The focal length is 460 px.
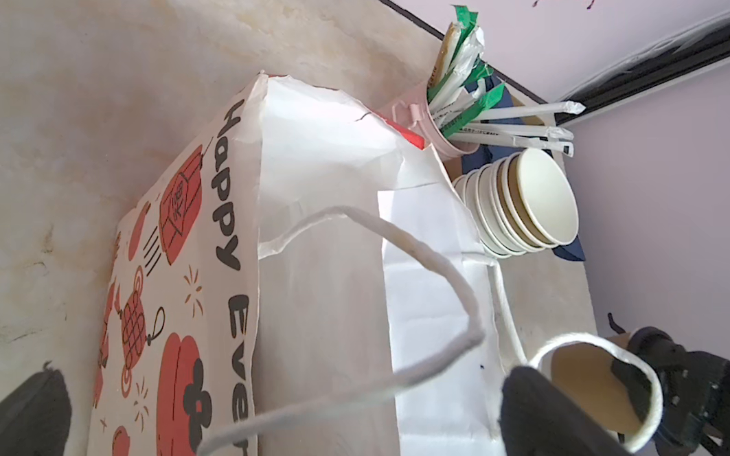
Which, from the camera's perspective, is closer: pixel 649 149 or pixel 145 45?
pixel 145 45

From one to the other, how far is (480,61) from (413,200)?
244 millimetres

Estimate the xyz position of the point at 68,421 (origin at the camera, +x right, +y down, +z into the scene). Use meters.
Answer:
(-0.065, 0.039, 0.099)

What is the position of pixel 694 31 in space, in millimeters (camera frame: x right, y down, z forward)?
(571, -334, 890)

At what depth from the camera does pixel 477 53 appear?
1.425 ft

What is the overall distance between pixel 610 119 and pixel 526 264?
43.7 cm

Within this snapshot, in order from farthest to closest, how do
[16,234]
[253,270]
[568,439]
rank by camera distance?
[16,234] → [253,270] → [568,439]

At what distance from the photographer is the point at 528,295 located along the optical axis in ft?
2.441

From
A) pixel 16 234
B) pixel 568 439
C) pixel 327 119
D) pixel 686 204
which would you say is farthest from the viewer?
pixel 686 204

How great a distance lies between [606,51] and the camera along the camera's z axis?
3.079 ft

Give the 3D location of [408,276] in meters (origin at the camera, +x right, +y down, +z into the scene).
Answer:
(0.020, 0.021, 0.257)

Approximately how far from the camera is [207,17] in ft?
1.526

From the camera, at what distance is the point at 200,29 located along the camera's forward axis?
1.500ft

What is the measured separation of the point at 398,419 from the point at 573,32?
842mm

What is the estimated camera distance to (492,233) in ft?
1.565

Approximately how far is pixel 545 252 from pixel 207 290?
2.301 feet

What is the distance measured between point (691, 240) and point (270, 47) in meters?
0.754

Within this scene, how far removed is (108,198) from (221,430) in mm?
274

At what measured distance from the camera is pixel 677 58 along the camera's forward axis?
0.918 metres

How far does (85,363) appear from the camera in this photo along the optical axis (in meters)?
0.335

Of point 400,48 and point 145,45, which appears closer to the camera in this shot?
point 145,45

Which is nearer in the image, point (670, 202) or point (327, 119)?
point (327, 119)

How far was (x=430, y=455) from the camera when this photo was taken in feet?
0.818
